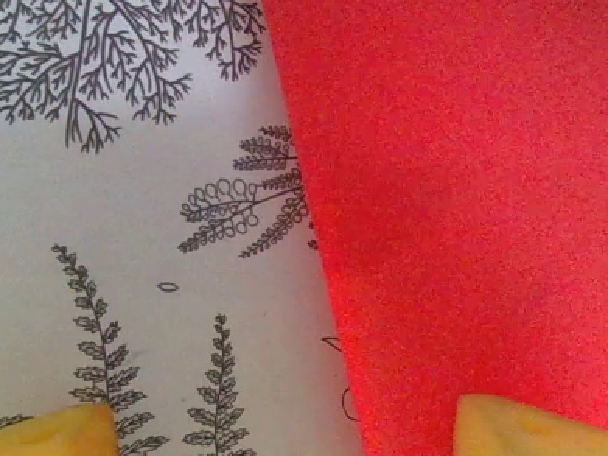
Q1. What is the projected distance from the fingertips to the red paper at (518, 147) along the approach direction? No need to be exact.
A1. 19 mm

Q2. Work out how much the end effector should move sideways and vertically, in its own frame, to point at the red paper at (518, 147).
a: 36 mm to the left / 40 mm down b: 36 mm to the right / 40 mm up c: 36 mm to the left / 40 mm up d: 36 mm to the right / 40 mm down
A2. b: 36 mm to the right / 40 mm up

